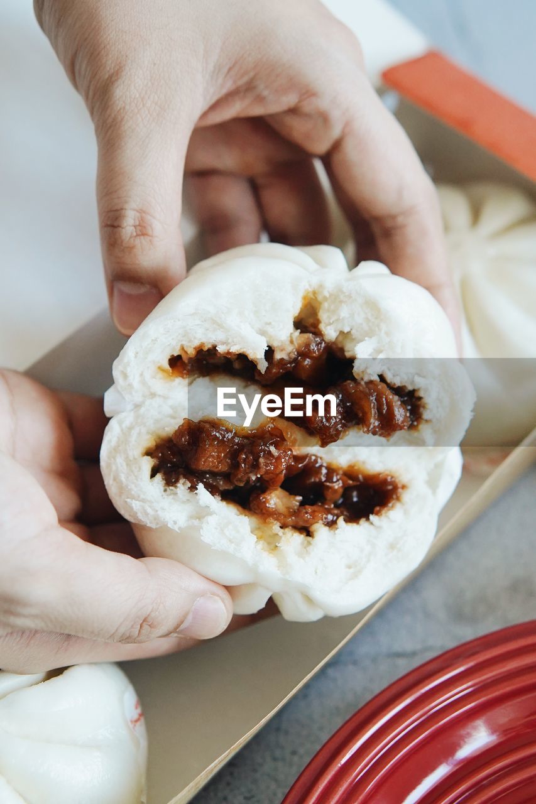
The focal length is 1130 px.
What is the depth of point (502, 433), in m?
0.37
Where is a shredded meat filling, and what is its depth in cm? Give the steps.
Location: (269, 474)
Edge pixels: (151, 448), (387, 505)
Apparent span = √((387 - 151)² + (505 - 448)²) = 243 px
Real span ≈ 5.9 cm
Distance = focal length × real span / apparent span = 1130 × 5.9 / 243 = 27.4 cm
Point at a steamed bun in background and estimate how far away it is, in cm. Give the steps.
Location: (496, 302)
Edge pixels: (486, 181), (508, 442)
Apparent span = √((508 - 486)² + (442 - 181)²) = 262 px
Real span ≈ 8.6 cm
Distance = focal length × real span / apparent span = 1130 × 8.6 / 262 = 37.1 cm
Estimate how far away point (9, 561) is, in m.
0.23
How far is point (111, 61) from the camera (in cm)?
28.2
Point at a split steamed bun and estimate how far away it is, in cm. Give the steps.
Location: (252, 327)
Edge pixels: (288, 617), (291, 250)
Apparent span = √((291 - 288)² + (617 - 250)²) = 367 px
Real span ≈ 8.9 cm
Distance = focal length × real span / apparent span = 1130 × 8.9 / 367 = 27.4 cm
